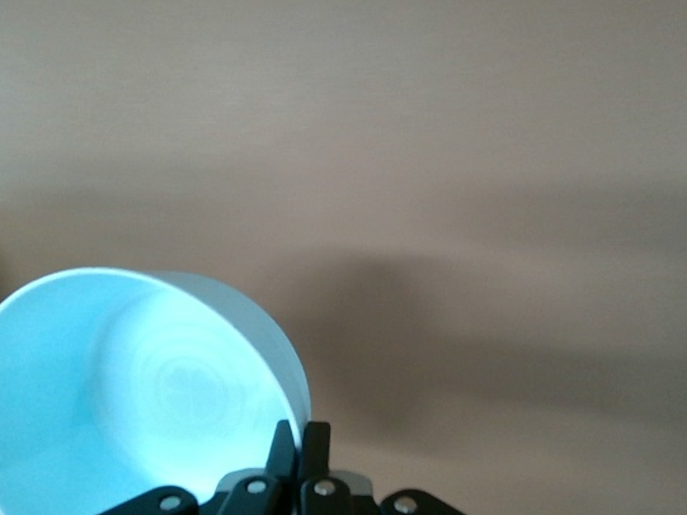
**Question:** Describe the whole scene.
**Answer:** A round, pale blue container, open toward the camera and bright inside, is at the lower left with its edge between the black fingers of a gripper. Behind it is a plain beige-grey surface with soft, blurry shadows. Nothing else is clearly in view.

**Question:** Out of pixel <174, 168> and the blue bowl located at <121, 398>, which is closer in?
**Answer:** the blue bowl located at <121, 398>

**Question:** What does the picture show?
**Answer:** A black gripper holds the rim of a light blue, cup-like container in front of a plain beige surface.

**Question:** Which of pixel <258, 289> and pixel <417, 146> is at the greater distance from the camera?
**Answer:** pixel <258, 289>

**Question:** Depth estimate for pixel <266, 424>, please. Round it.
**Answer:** 0.19 metres

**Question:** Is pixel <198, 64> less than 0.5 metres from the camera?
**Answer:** yes

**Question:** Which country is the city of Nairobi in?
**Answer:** Kenya

